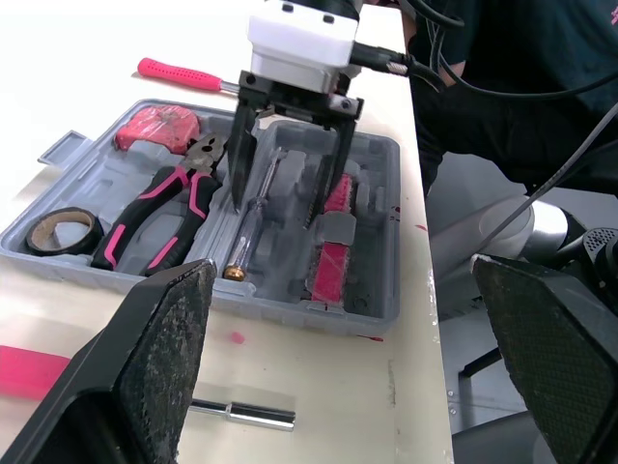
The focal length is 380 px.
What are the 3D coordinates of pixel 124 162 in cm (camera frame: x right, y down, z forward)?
(-15.2, -5.8, 29.5)

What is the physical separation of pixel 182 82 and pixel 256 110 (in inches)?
8.82

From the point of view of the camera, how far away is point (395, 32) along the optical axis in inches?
23.24

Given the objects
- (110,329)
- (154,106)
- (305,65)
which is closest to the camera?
(110,329)

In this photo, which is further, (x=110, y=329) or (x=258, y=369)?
(x=258, y=369)

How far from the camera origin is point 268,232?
0.842ft

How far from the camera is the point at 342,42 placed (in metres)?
0.152

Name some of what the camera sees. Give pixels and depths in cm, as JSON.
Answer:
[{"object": "pink-handled pliers", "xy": [194, 215], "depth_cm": 25.2}, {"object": "tape roll", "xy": [63, 229], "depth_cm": 23.7}, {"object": "reddish tape measure", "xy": [155, 129], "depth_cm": 31.6}, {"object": "pink bit strip", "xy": [332, 246], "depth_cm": 24.5}, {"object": "open tool case", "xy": [281, 307], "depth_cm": 20.9}]

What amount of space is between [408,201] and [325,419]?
0.183 meters

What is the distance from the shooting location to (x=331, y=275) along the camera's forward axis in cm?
23.1

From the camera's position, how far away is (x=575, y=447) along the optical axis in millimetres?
66

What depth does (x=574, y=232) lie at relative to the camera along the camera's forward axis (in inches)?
16.35

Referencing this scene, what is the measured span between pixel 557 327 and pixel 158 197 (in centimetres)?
25.1

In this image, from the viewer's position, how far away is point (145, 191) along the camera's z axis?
263mm

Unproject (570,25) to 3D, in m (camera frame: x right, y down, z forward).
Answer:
(0.463, -0.386, 0.689)

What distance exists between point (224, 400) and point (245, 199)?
13.4 cm

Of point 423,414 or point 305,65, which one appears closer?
point 305,65

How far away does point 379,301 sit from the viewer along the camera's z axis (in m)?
0.228
